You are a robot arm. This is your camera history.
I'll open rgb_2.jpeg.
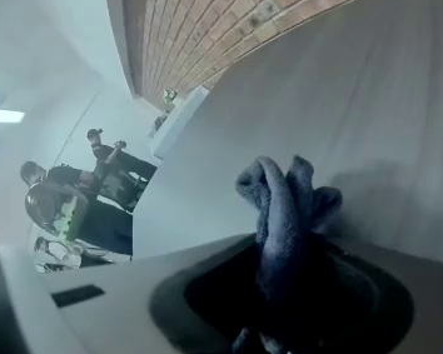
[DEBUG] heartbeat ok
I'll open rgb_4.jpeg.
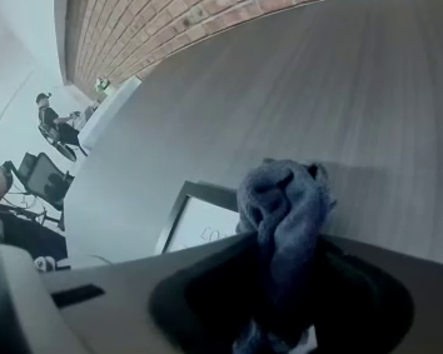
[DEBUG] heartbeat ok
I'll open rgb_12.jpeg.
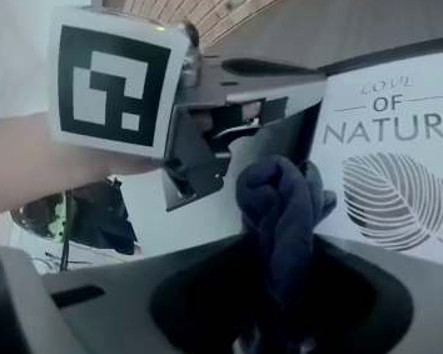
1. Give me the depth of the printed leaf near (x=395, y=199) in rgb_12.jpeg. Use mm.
81
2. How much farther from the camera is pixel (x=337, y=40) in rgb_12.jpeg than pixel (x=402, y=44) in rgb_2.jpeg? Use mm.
59
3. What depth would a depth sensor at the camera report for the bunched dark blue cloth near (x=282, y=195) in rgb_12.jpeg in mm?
93
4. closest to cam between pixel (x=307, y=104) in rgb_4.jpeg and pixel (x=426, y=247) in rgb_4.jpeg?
pixel (x=426, y=247) in rgb_4.jpeg
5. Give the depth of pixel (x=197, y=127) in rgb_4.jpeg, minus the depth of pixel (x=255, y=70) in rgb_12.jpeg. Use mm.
166
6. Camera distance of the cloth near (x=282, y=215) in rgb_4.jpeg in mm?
91
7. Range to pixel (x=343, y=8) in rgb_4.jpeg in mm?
217
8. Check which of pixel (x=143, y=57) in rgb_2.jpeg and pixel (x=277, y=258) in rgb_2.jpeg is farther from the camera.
pixel (x=143, y=57) in rgb_2.jpeg
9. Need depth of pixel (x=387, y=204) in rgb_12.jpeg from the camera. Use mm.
85
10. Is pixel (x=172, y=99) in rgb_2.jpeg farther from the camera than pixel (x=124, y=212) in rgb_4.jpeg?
yes
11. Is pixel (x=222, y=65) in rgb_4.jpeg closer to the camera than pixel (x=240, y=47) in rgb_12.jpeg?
yes
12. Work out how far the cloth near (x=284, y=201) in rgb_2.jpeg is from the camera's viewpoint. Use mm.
92
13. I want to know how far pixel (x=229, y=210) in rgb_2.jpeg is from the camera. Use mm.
255
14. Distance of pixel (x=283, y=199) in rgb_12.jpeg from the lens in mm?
92
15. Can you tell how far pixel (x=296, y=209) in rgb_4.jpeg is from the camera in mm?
88
